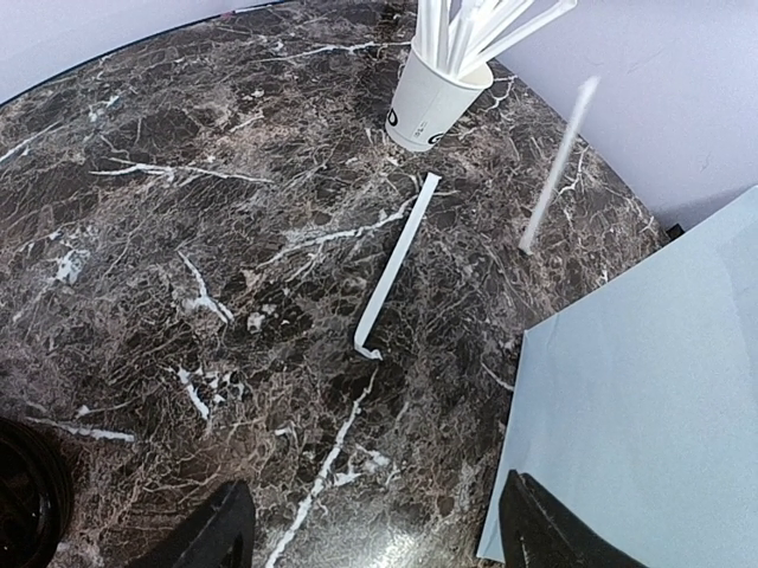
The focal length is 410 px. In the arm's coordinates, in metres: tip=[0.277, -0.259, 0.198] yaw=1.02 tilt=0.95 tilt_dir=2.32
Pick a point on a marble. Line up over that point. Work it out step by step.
Marble: at (209, 189)
Where the gripper would land: (283, 487)
Error right in the image ~ -0.084 m
Error up in the image ~ 0.230 m
Image right, in the arm's axes = (cos(yaw), sin(yaw)) = (cos(1.02), sin(1.02)) = (0.523, 0.852)
Image up, in the arm's axes = (-sin(yaw), cos(yaw)) = (-0.852, 0.523)
Move = error right * image right + error up * image up = -0.084 * (0.523, 0.852) + 0.230 * (-0.852, 0.523) = (-0.240, 0.049) m
Target = tip + move = (0.277, -0.259) + (-0.240, 0.049) = (0.037, -0.210) m
Length of the move = sqrt((-0.240)**2 + 0.049**2) = 0.245 m
Lined up already (within 0.02 m)? 0.245 >= 0.02, so no
